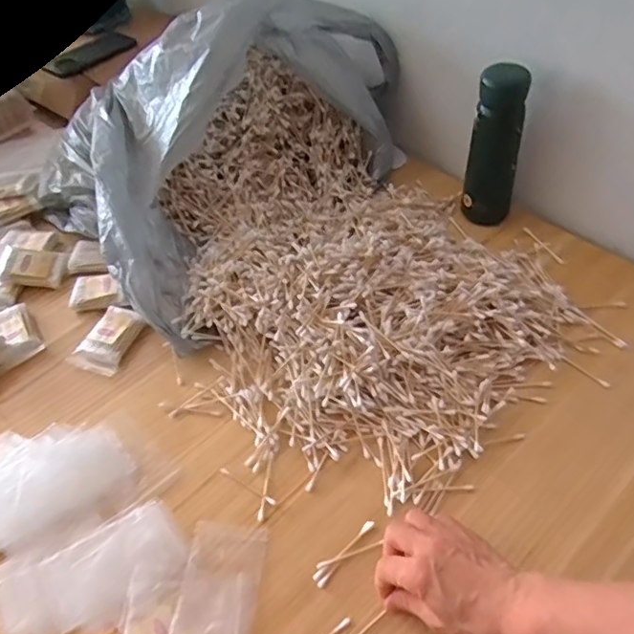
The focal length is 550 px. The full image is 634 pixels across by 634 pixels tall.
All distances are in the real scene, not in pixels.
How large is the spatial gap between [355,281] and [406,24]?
0.347 meters

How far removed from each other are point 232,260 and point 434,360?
0.268m

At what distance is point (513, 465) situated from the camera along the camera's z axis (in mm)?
500

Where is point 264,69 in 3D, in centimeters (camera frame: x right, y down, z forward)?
(-7.4, -35.1, 80.3)

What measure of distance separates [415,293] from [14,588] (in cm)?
46.2

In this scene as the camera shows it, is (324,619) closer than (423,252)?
Yes

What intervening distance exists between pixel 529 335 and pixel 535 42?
1.006 ft

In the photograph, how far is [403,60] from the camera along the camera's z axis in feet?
2.392

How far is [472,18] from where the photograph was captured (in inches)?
24.74

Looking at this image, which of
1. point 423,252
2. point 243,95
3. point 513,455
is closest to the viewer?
point 513,455

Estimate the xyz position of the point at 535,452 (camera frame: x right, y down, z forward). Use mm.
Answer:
(205, 127, 506)

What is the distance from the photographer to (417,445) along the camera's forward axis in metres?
0.525

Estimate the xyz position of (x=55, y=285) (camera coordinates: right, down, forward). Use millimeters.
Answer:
(-332, -40, 722)

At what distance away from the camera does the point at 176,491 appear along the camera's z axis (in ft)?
1.703

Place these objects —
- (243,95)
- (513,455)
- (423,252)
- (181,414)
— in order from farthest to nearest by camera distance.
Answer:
(243,95) → (423,252) → (181,414) → (513,455)

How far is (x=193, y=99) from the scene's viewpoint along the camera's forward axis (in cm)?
68.8

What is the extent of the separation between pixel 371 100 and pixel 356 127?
5.1 centimetres

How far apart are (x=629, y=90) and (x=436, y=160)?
285mm

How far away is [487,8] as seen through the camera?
60.8 centimetres

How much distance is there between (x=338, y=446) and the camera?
0.535 m

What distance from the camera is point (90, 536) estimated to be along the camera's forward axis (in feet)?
1.605

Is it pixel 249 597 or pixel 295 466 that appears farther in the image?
pixel 295 466

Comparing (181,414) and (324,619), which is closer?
(324,619)
